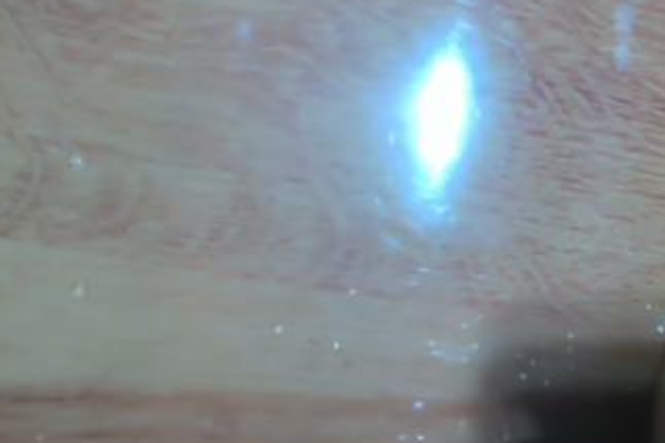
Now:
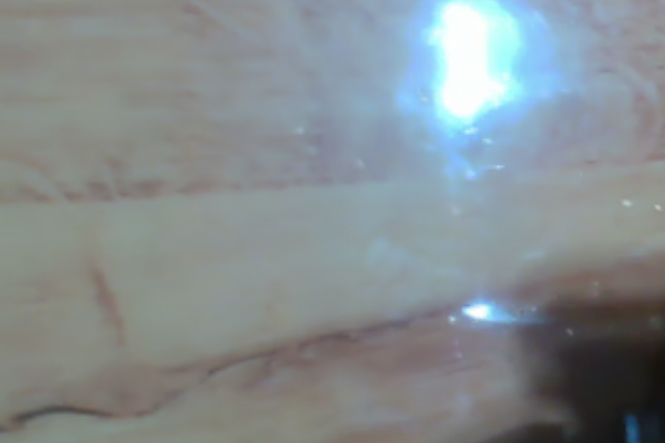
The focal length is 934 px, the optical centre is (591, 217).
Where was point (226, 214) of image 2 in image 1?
out of view
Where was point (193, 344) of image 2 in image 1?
out of view
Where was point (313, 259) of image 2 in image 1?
out of view
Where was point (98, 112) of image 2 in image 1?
out of view
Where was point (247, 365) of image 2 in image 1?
out of view
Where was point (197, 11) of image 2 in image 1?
out of view
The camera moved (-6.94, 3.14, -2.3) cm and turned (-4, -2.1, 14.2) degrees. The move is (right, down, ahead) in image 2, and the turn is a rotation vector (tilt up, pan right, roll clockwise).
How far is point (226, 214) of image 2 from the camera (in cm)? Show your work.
In image 1: out of view, so can't triangulate
Estimated depth ~ 24.4 cm
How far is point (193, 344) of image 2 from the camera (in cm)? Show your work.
In image 1: out of view, so can't triangulate
Estimated depth ~ 24.5 cm
